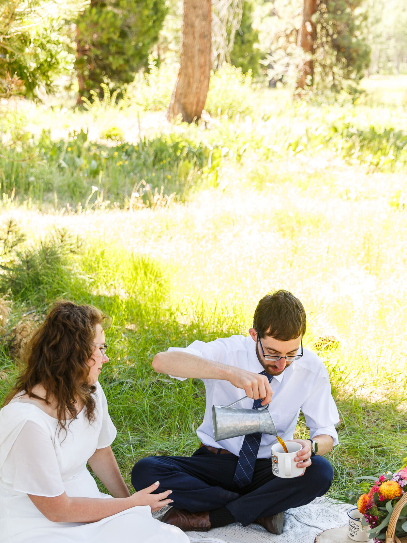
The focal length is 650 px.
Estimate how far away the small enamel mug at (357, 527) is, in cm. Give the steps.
Edges: (356, 507), (357, 542)
True size: about 14.9 cm
Apparent size = sqrt((357 - 356)^2 + (542 - 507)^2) = 35 px
Depth = focal length * true size / apparent size = 650 * 14.9 / 35 = 276.7 cm
